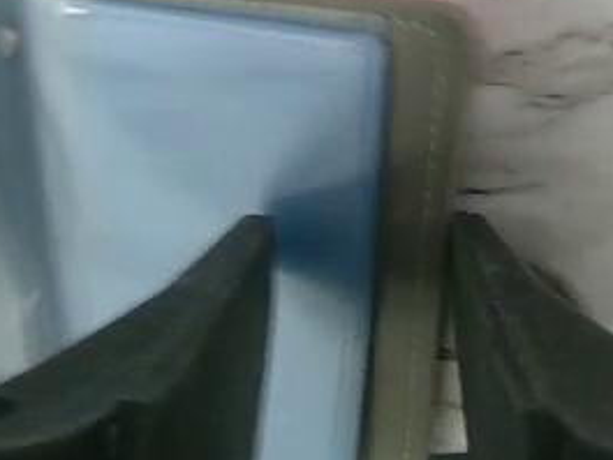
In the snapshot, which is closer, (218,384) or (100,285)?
(218,384)

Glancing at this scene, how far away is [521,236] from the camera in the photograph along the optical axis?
0.488 ft

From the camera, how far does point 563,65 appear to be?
0.432 feet

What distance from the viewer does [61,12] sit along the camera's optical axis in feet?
0.494

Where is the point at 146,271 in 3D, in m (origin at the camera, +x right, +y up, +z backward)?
(-0.028, -0.007, -0.170)

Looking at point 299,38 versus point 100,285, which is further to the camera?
point 100,285

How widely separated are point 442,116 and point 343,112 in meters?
0.016

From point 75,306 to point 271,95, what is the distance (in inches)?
2.48

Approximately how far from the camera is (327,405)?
0.170m

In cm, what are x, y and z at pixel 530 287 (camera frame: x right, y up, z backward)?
(2.7, -0.7, -10.9)

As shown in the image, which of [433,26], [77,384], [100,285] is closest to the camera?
[77,384]

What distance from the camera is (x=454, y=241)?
0.473 feet

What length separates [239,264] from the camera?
4.85 inches

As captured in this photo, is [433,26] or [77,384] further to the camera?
[433,26]

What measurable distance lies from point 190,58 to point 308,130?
0.022 m

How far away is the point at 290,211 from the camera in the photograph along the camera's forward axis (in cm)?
15.3

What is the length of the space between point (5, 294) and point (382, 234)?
7.8 cm

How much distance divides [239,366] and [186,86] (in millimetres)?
51

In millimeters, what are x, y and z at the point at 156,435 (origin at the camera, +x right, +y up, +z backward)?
(-13, -17, -82)

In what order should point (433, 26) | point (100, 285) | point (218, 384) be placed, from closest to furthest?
point (218, 384) < point (433, 26) < point (100, 285)

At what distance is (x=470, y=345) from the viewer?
125 mm

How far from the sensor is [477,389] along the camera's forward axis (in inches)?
4.66
